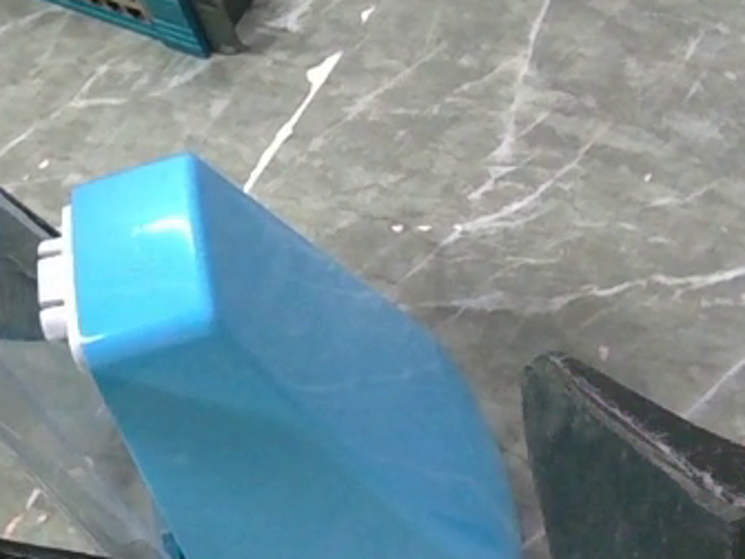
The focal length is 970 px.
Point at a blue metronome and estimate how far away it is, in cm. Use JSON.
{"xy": [227, 404], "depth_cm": 17.0}
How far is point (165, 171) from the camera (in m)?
0.17
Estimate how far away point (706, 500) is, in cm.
8.6
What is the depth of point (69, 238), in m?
0.17
